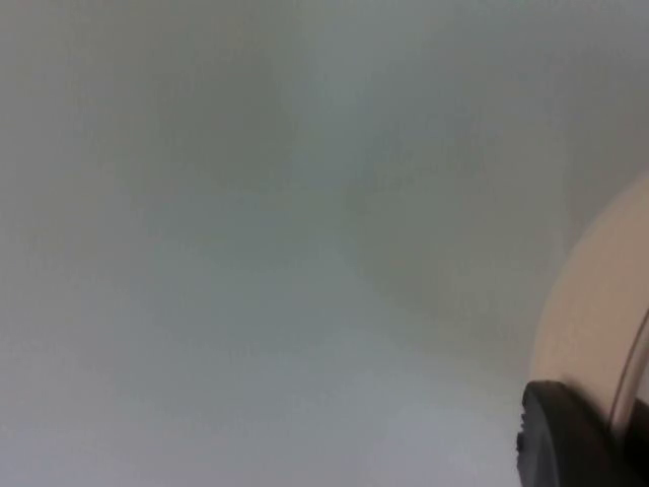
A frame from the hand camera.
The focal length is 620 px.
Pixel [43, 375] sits 228 millimeters from the camera.
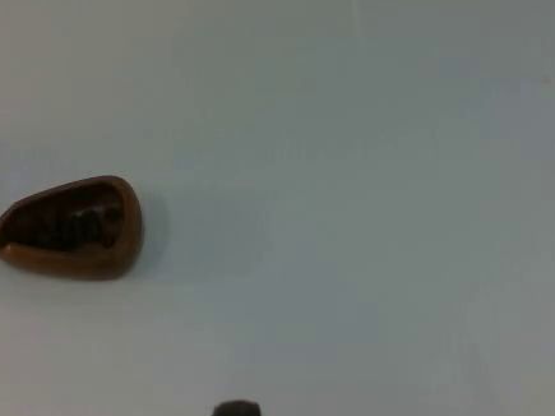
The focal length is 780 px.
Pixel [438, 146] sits 553 millimeters from the camera.
